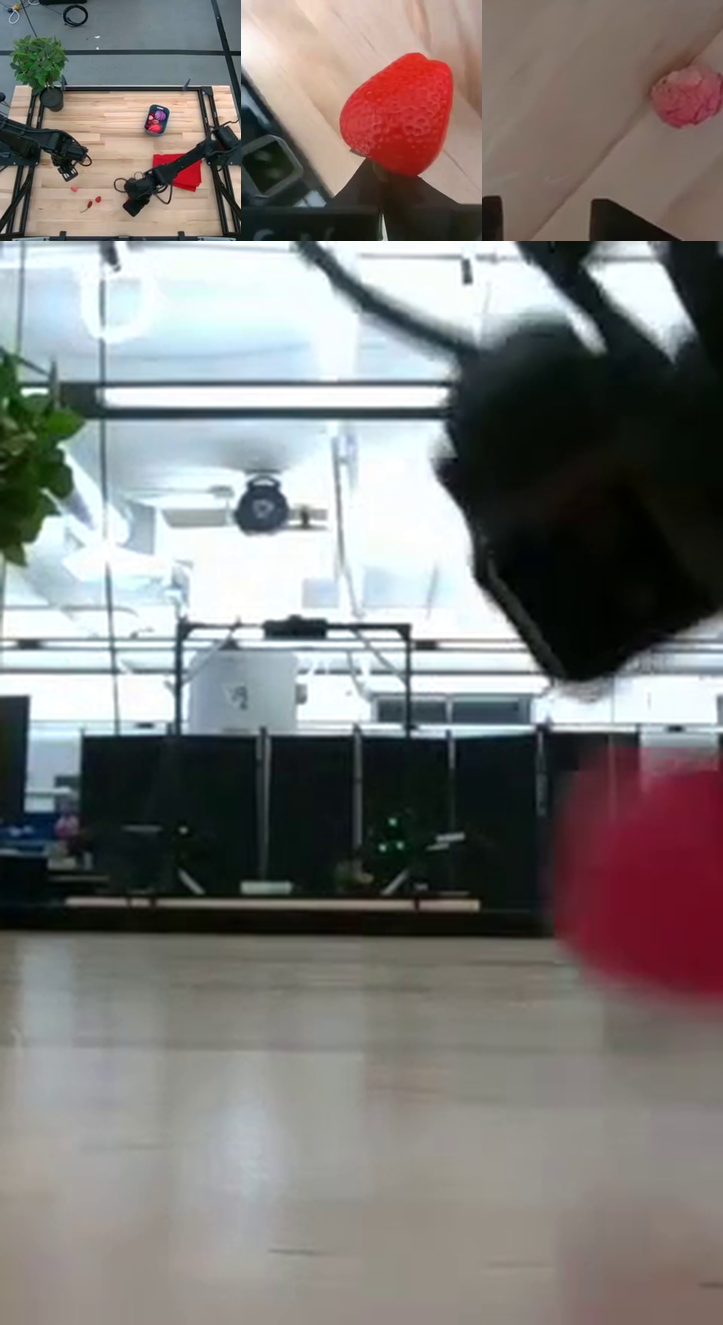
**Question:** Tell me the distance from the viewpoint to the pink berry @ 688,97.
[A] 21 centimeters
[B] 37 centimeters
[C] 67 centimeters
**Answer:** A

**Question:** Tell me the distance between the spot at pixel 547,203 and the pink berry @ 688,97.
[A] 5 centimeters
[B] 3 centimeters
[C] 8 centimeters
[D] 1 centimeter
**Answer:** C

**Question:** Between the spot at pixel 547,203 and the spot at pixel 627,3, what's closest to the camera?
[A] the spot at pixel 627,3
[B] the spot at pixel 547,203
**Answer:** A

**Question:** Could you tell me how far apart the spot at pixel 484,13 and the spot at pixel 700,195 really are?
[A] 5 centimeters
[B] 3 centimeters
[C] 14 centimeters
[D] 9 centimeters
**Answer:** C

